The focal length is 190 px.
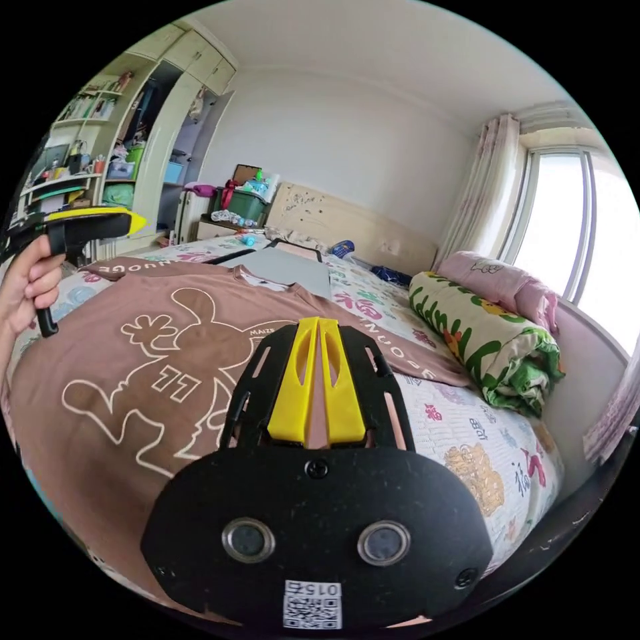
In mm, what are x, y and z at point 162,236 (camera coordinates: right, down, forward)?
(-2534, -1356, 2212)

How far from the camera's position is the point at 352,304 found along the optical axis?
2.871 ft

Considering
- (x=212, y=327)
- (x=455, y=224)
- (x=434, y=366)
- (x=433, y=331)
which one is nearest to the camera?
(x=212, y=327)

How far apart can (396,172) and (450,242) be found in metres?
1.241

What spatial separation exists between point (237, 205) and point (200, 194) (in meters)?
0.580

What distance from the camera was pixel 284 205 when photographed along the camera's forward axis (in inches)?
89.65

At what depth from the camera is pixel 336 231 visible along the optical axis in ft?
7.808

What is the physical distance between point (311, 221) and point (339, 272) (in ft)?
4.187

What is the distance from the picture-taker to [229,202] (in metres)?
1.966

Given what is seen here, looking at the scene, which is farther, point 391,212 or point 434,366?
point 391,212

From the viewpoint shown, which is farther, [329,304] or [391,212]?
[391,212]

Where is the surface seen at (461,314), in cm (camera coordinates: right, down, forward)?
(73.6, -3.2, 81.7)

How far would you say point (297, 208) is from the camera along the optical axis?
7.518 ft

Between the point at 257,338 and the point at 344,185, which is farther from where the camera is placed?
the point at 344,185

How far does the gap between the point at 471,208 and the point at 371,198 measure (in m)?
1.334

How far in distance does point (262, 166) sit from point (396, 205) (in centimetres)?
201.4

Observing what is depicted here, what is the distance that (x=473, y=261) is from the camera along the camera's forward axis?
1.015 m

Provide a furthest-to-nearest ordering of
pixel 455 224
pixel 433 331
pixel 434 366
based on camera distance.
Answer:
pixel 455 224 > pixel 433 331 > pixel 434 366

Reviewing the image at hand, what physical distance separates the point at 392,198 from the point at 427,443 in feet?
9.371

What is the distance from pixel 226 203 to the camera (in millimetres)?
1949

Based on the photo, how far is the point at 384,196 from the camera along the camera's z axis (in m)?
2.222

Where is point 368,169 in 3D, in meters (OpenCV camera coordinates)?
(0.669, -2.103, 2.090)

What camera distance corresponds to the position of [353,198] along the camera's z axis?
2271 mm
